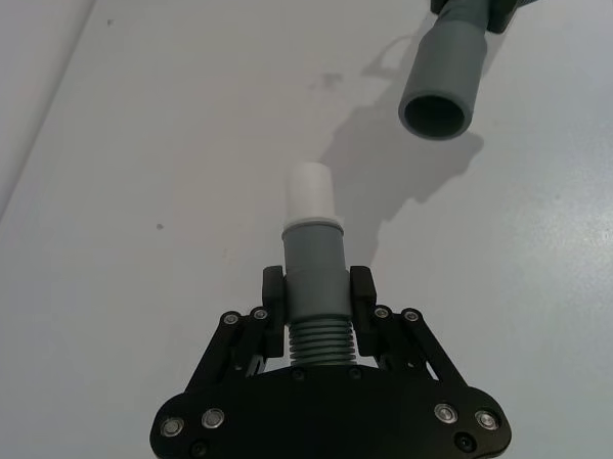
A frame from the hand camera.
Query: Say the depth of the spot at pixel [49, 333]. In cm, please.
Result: About 31.0 centimetres from the camera.
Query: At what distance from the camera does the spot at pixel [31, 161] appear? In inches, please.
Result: Close to 16.3 inches.
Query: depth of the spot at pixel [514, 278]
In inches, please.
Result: It's 9.5 inches away.
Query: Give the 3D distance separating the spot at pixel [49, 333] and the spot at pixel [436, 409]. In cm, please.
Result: I get 31.6 centimetres.
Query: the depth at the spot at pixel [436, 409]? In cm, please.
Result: The spot at pixel [436, 409] sits about 10.0 centimetres away.
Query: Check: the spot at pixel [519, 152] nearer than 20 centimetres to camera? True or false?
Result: False.
